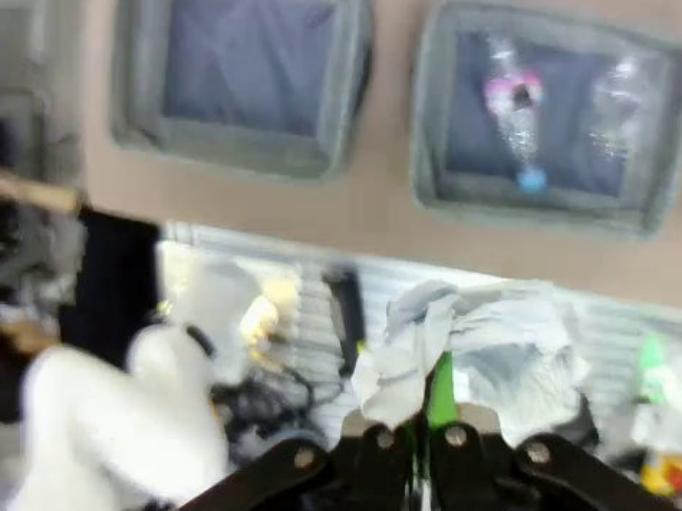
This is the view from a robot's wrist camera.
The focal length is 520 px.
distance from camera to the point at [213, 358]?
approx. 698 mm
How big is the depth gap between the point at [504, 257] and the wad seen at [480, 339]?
approx. 468 mm
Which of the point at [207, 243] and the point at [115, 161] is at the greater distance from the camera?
the point at [207, 243]
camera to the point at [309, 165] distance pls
approx. 599 mm
